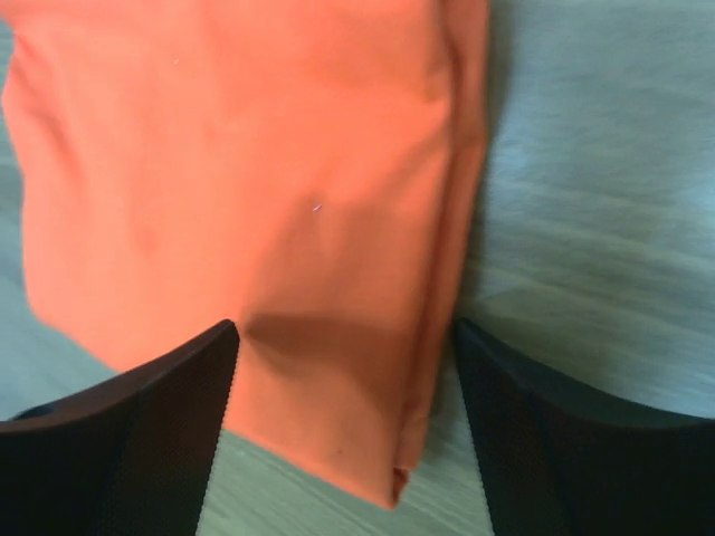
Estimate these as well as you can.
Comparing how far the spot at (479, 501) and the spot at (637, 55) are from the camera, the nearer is the spot at (637, 55).
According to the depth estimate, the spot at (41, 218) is 23 cm from the camera.
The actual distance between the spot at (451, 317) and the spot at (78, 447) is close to 12 cm.
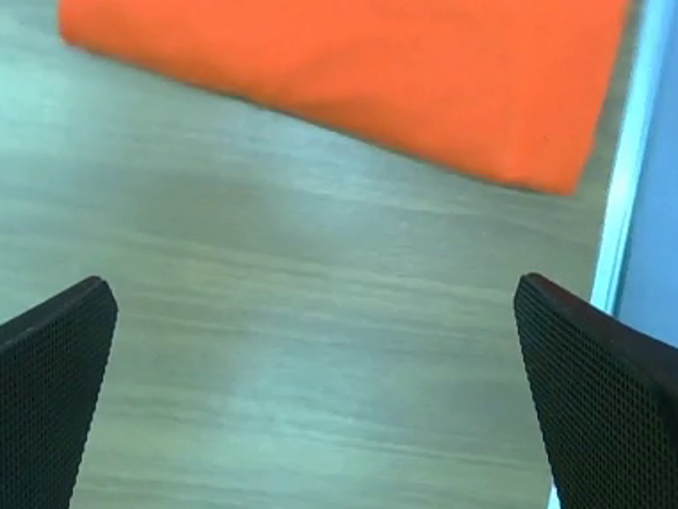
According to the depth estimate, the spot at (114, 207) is 31 cm from the camera.
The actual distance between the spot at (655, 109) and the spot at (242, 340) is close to 22 cm.
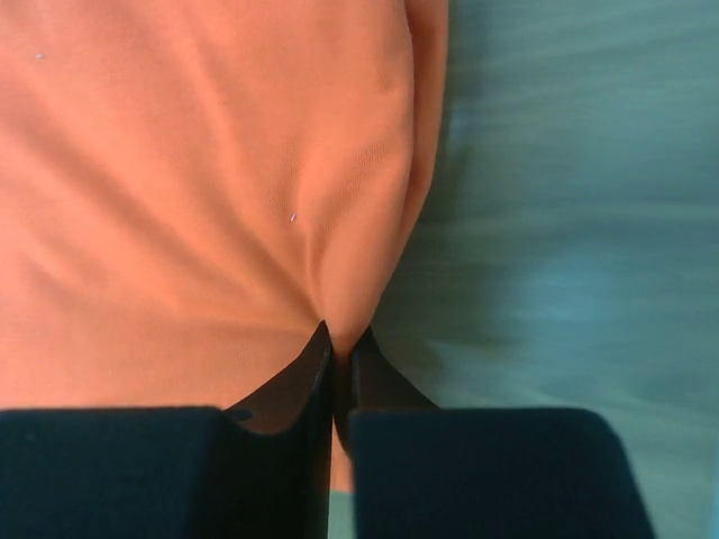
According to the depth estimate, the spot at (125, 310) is 18 cm from the camera.
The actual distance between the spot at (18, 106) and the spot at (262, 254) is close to 11 cm.
